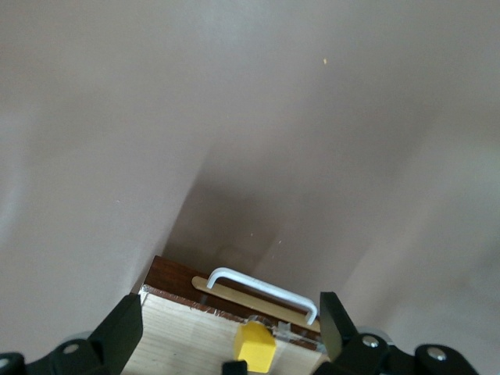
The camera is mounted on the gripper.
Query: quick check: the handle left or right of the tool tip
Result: Left.
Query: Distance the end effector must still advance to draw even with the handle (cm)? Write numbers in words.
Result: Twenty-four centimetres.
